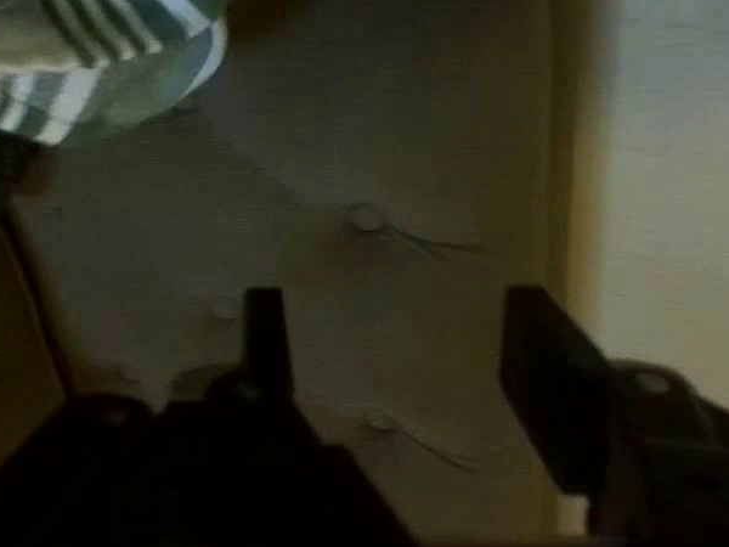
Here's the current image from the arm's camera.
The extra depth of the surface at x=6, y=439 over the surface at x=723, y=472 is 0.587 m.
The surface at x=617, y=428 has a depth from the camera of 0.123 m.
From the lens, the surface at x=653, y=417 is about 0.125 m away.
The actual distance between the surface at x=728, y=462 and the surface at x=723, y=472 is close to 0.003 m.
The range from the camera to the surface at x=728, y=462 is 0.108 m.
